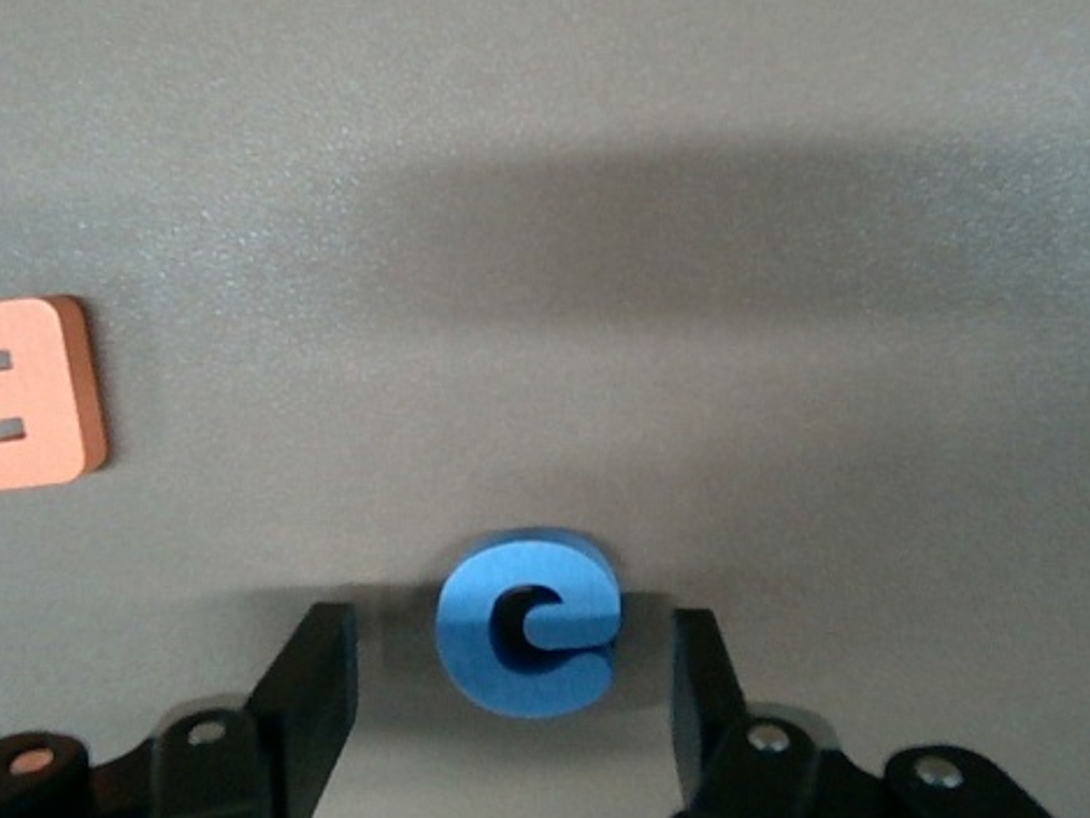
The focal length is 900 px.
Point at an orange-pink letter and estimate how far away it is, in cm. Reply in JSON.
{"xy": [31, 391], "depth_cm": 14.9}
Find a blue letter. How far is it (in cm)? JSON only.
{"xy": [524, 628], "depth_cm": 15.7}
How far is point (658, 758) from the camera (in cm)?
16.3
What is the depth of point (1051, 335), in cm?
15.3
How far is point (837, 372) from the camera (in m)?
0.154
